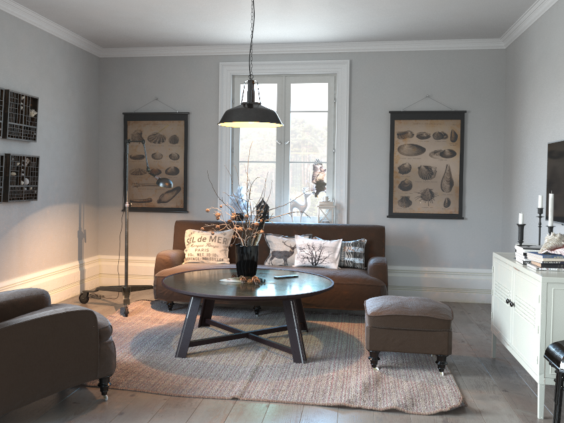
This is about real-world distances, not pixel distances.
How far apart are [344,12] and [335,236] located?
2.11 metres

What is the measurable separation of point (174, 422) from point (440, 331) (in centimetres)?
178

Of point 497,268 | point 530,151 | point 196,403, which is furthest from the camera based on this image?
point 530,151

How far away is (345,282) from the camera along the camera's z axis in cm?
520

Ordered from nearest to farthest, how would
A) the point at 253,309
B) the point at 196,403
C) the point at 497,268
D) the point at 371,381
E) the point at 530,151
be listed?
the point at 196,403
the point at 371,381
the point at 497,268
the point at 530,151
the point at 253,309

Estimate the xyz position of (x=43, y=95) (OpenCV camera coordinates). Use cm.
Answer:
(-228, -111, 555)

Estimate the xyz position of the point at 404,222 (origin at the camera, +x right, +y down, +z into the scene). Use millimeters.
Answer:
(1310, 120, 6401)

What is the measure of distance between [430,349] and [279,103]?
354 centimetres

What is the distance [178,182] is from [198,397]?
11.9 feet

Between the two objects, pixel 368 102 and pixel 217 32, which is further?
pixel 368 102

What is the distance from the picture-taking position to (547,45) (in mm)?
4823

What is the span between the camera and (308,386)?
11.8ft

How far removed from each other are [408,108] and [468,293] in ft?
6.72

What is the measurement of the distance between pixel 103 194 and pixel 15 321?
13.2ft

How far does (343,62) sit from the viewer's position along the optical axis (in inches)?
251

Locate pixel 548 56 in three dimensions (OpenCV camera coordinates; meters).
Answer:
(2.13, -1.24, 4.81)

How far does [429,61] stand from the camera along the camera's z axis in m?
6.29

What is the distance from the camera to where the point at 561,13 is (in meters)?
4.50

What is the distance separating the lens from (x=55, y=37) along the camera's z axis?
574 centimetres

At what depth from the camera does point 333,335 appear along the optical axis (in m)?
4.79

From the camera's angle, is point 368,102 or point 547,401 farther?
point 368,102

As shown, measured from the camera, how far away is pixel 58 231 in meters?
5.92

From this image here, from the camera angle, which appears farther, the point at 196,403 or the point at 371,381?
the point at 371,381
